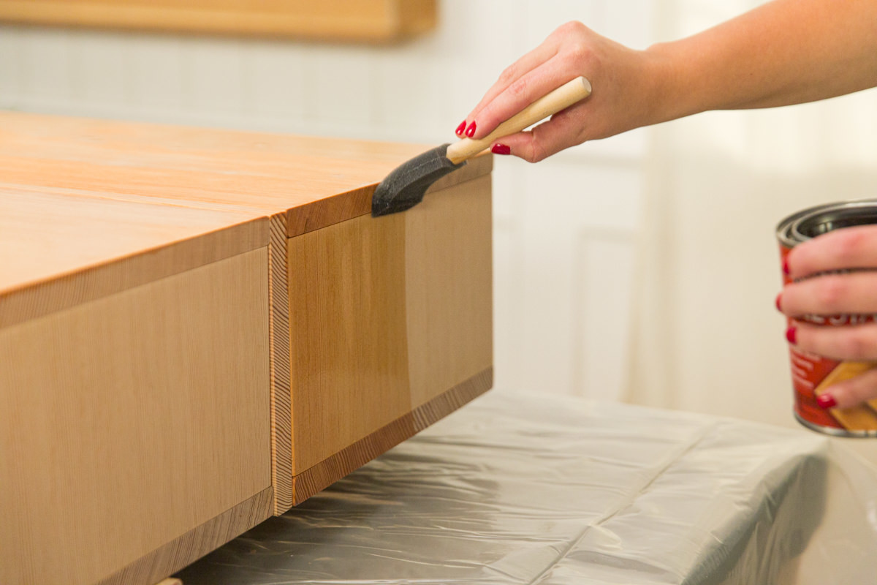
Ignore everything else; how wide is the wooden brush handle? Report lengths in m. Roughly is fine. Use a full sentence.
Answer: The wooden brush handle has a width of 0.01 m.
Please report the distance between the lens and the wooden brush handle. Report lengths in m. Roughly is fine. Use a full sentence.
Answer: The wooden brush handle appears at a camera distance of 0.95 m.
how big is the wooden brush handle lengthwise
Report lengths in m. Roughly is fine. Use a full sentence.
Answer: From one end to the other, the wooden brush handle is roughly 0.11 m.
